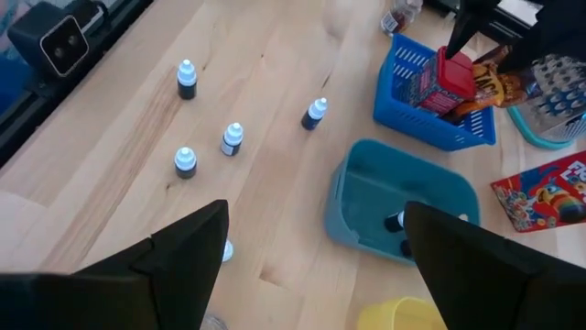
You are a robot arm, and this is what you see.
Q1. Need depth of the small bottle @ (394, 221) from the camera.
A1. approx. 32.0 centimeters

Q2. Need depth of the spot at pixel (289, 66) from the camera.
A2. approx. 38.2 centimeters

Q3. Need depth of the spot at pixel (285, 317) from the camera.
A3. approx. 26.8 centimeters

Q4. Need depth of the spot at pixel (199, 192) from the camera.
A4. approx. 28.8 centimeters

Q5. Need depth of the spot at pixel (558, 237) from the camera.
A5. approx. 41.0 centimeters

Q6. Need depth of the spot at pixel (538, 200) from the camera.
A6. approx. 35.9 centimeters

